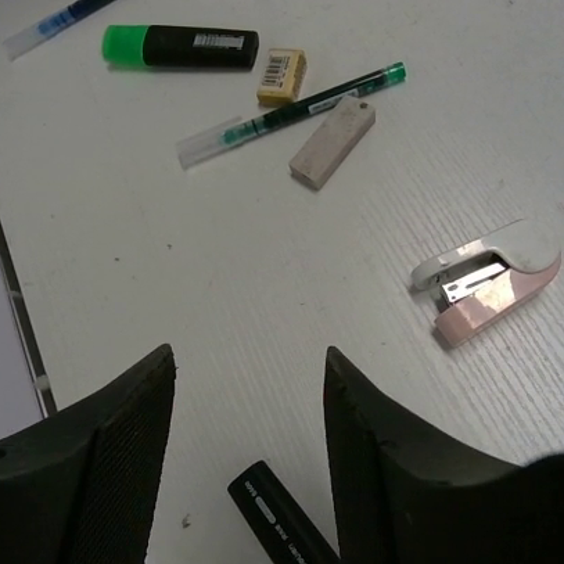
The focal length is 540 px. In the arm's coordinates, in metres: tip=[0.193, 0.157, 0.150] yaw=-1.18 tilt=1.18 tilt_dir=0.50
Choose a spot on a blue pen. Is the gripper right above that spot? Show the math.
Blue pen: pixel (31, 38)
Where the gripper would land: (324, 405)
Offset right in the picture ≈ -0.214 m
Offset up in the picture ≈ 0.271 m
Picture right, in the arm's axes = (cos(yaw), sin(yaw)) = (cos(-1.18), sin(-1.18)) = (0.381, -0.925)
Picture up, in the arm's axes = (-sin(yaw), cos(yaw)) = (0.925, 0.381)
Move = offset right × picture right + offset up × picture up = -0.214 × (0.381, -0.925) + 0.271 × (0.925, 0.381) = (0.169, 0.301) m
Target = tip + move = (0.193, 0.157) + (0.169, 0.301) = (0.362, 0.458) m
Length of the move = √(0.169² + 0.301²) = 0.345 m
Lined up (within 0.02 m)? 0.345 ≥ 0.02, so no
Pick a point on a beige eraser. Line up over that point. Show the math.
Beige eraser: pixel (351, 118)
Where the gripper would land: (324, 405)
Offset right in the picture ≈ 0.020 m
Offset up in the picture ≈ 0.157 m
Picture right, in the arm's axes = (cos(yaw), sin(yaw)) = (cos(-1.18), sin(-1.18)) = (0.381, -0.925)
Picture up, in the arm's axes = (-sin(yaw), cos(yaw)) = (0.925, 0.381)
Move = offset right × picture right + offset up × picture up = 0.020 × (0.381, -0.925) + 0.157 × (0.925, 0.381) = (0.153, 0.041) m
Target = tip + move = (0.193, 0.157) + (0.153, 0.041) = (0.346, 0.198) m
Length of the move = √(0.153² + 0.041²) = 0.158 m
Already lined up (within 0.02 m)? 0.158 ≥ 0.02, so no
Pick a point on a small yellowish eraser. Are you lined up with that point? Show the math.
Small yellowish eraser: pixel (287, 63)
Where the gripper would land: (324, 405)
Offset right in the picture ≈ -0.015 m
Offset up in the picture ≈ 0.199 m
Picture right, in the arm's axes = (cos(yaw), sin(yaw)) = (cos(-1.18), sin(-1.18)) = (0.381, -0.925)
Picture up, in the arm's axes = (-sin(yaw), cos(yaw)) = (0.925, 0.381)
Move = offset right × picture right + offset up × picture up = -0.015 × (0.381, -0.925) + 0.199 × (0.925, 0.381) = (0.178, 0.090) m
Target = tip + move = (0.193, 0.157) + (0.178, 0.090) = (0.371, 0.247) m
Length of the move = √(0.178² + 0.090²) = 0.199 m
Lined up (within 0.02 m)? 0.199 ≥ 0.02, so no
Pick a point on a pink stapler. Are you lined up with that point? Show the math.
Pink stapler: pixel (481, 280)
Where the gripper would land: (324, 405)
Offset right in the picture ≈ 0.079 m
Offset up in the picture ≈ 0.055 m
Picture right, in the arm's axes = (cos(yaw), sin(yaw)) = (cos(-1.18), sin(-1.18)) = (0.381, -0.925)
Picture up, in the arm's axes = (-sin(yaw), cos(yaw)) = (0.925, 0.381)
Move = offset right × picture right + offset up × picture up = 0.079 × (0.381, -0.925) + 0.055 × (0.925, 0.381) = (0.081, -0.052) m
Target = tip + move = (0.193, 0.157) + (0.081, -0.052) = (0.274, 0.105) m
Length of the move = √(0.081² + (-0.052)²) = 0.096 m
Lined up (within 0.02 m)? 0.096 ≥ 0.02, so no
